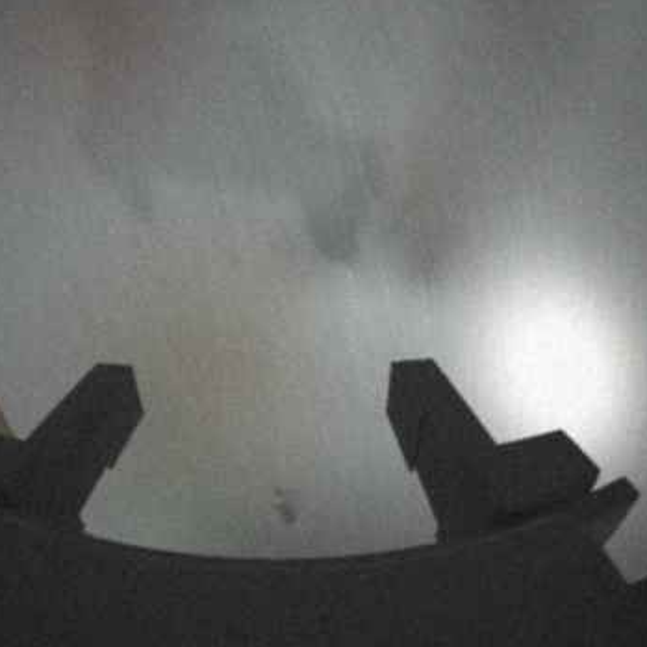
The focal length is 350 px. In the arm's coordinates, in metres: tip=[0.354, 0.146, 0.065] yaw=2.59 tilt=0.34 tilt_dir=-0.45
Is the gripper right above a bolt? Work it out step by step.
Bolt: at (286, 518)
Going straight down, the gripper lands at: (320, 308)
Offset right in the picture ≈ -0.019 m
Offset up in the picture ≈ -0.142 m
Picture right, in the arm's axes = (cos(yaw), sin(yaw)) = (cos(2.59), sin(2.59)) = (-0.852, 0.524)
Picture up, in the arm's axes = (-sin(yaw), cos(yaw)) = (-0.524, -0.852)
Move = offset right * picture right + offset up * picture up = -0.019 * (-0.852, 0.524) + (-0.142) * (-0.524, -0.852) = (0.091, 0.111) m
Target = tip + move = (0.354, 0.146) + (0.091, 0.111) = (0.445, 0.257) m
Distance to move = sqrt(0.091^2 + 0.111^2) = 0.144 m
Lined up (within 0.02 m)? 0.144 >= 0.02, so no
